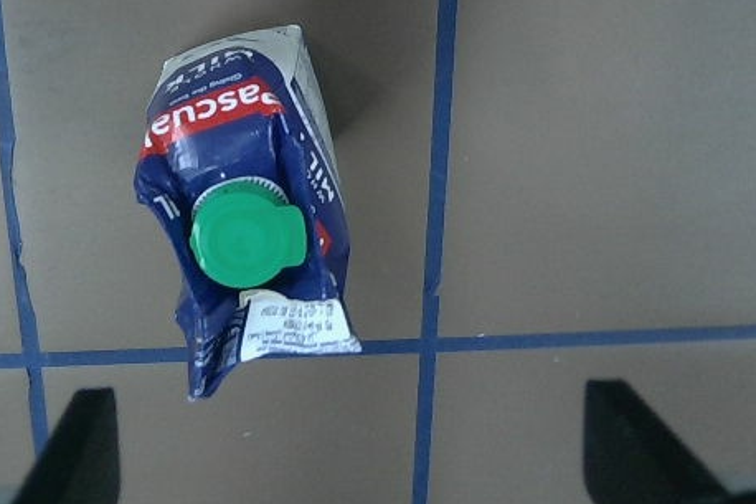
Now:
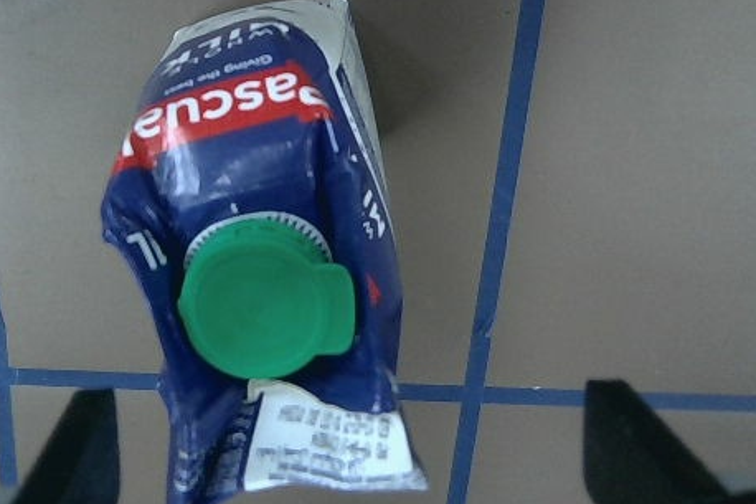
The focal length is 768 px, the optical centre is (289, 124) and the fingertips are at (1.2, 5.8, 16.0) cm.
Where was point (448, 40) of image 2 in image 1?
[382, 54]
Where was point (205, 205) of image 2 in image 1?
[203, 175]
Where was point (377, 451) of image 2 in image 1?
[325, 325]
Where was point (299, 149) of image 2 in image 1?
[263, 134]
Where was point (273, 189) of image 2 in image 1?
[247, 161]
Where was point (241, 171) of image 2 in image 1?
[226, 151]
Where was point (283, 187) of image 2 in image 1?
[254, 160]
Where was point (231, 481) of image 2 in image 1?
[232, 358]
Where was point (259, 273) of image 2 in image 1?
[242, 216]
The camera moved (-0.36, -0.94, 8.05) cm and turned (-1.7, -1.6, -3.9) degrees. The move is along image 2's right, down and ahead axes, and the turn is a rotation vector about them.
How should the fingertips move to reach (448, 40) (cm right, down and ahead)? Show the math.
Match in image 1: (382, 54)
Lens distortion: small
With the camera's turn undone = (382, 54) rotated by (1.7, 1.6, 3.9) degrees = (410, 38)
Shift in x = 410 - 448 = -38 px
Pixels from centre = 410 - 289 = 121 px
Depth = (focal length × move right - pixels from centre × move ahead) / shift = (768 × (-0.36) - 121 × 8.05) / (-38) = (-276.48 - 974.05) / (-38) = -1250.53 / (-38) = 32.9 cm
Right of the camera = (x - centre x) × depth / focal length = (448 - 289) × 32.9 / 768 = 6.8 cm
Down from the camera = (y - centre y) × depth / focal length = (40 - 124) × 32.9 / 768 = -3.6 cm
From the fingertips = (right, down, depth) - fingertips = (6.8, -3.6, 32.9) - (1.2, 5.8, 16.0) = (5.6, -9.4, 16.9) cm
Between the fingers? no
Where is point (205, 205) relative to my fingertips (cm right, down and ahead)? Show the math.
Match in image 1: (203, 175)
Lens distortion: small
With the camera's turn undone = (203, 175) rotated by (1.7, 1.6, 3.9) degrees = (222, 147)
Shift in y = 147 - 205 = -58 px
Pixels from centre = 147 - 124 = 23 px
Depth = (focal length × move down - pixels from centre × move ahead) / shift = (768 × (-0.94) - 23 × 8.05) / (-58) = (-721.92 - 185.15) / (-58) = -907.07 / (-58) = 15.6 cm
Right of the camera = (x - centre x) × depth / focal length = (205 - 289) × 15.6 / 768 = -1.7 cm
Down from the camera = (y - centre y) × depth / focal length = (205 - 124) × 15.6 / 768 = 1.6 cm
From the fingertips = (right, down, depth) - fingertips = (-1.7, 1.6, 15.6) - (1.2, 5.8, 16.0) = (-2.9, -4.2, -0.4) cm
Between the fingers? no
